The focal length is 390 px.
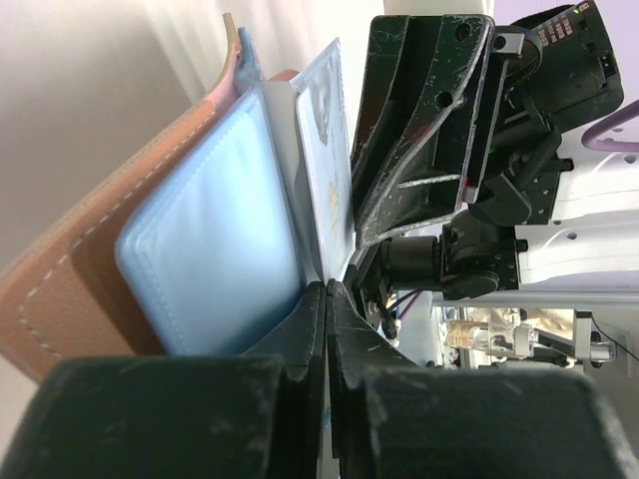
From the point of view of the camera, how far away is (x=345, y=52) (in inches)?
15.37

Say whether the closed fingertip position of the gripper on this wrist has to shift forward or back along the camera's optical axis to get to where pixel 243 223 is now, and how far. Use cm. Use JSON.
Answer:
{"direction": "back", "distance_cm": 5.2}

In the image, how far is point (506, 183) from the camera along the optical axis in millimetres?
285

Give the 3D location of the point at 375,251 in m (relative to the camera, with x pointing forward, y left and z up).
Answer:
(0.429, -0.056, -0.013)

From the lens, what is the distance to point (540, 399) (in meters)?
0.032

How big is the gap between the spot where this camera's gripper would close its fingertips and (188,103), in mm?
107

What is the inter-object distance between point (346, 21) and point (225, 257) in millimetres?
386

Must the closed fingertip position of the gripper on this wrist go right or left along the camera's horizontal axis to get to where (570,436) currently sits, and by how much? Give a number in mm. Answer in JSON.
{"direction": "right", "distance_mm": 18}

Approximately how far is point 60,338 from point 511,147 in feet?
0.948

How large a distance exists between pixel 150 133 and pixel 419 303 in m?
0.611

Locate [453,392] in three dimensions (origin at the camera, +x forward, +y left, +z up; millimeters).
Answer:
(32, -11, -13)

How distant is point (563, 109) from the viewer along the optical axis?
25.5cm

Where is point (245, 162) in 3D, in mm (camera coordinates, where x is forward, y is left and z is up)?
(97, 20, 19)

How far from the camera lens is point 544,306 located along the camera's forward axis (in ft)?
2.554

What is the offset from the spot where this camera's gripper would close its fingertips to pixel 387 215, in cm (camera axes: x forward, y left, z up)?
(3.6, -2.9, 3.1)

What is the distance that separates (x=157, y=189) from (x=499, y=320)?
1.042 meters

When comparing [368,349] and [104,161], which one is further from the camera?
[104,161]

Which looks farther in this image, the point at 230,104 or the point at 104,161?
the point at 104,161

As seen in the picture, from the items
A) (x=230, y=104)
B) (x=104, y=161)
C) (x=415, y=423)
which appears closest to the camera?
(x=415, y=423)

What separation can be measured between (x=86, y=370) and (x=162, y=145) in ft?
0.196

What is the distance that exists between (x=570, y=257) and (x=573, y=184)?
0.096 metres

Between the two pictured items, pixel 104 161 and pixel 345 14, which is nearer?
pixel 104 161

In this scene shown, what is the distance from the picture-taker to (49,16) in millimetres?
124

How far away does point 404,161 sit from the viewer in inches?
7.04

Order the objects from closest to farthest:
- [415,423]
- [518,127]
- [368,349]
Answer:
[415,423] < [368,349] < [518,127]

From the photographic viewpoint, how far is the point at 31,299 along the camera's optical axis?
6.2 cm

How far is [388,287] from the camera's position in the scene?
0.443 meters
